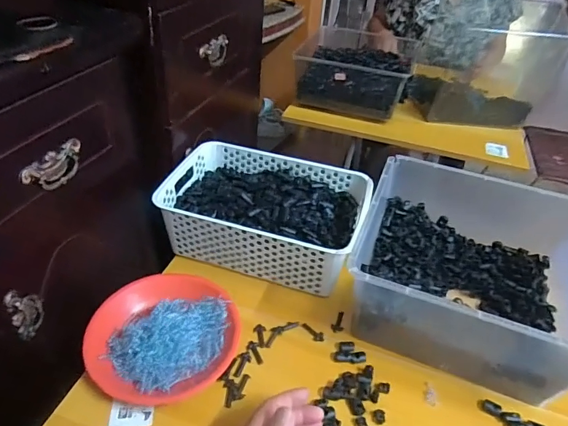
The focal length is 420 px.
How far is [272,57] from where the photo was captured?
1926 millimetres

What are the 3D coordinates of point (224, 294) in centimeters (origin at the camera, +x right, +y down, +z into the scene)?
(-8.5, 11.7, 59.7)

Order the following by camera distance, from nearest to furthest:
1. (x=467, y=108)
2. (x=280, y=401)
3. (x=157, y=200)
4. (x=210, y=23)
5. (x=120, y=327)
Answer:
(x=280, y=401) < (x=120, y=327) < (x=157, y=200) < (x=210, y=23) < (x=467, y=108)

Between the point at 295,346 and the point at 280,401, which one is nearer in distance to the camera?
the point at 280,401

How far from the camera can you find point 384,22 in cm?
158.9

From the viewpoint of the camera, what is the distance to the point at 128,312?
560 millimetres

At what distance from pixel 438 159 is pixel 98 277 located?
1.070 m

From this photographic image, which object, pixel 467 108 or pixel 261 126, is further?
pixel 261 126

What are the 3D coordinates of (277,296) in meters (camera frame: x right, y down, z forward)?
(-0.010, 0.128, 0.644)

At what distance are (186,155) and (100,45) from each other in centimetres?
24.6

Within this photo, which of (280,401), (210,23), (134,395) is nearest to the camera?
(280,401)

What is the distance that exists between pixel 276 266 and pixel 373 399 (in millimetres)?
218

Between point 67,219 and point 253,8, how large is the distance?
539mm

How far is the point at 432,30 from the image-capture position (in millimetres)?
1509

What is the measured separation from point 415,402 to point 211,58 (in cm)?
60.4

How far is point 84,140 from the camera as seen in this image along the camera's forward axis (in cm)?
54.5

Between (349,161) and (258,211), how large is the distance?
0.841 metres

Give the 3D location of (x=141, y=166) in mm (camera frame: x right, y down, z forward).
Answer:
(-242, -78, 703)

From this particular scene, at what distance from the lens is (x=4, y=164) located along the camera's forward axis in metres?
0.449

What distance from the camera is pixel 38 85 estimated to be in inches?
18.02

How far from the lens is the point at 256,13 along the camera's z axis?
2.769 ft

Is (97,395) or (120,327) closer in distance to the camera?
(97,395)

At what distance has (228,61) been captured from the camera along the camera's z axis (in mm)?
806
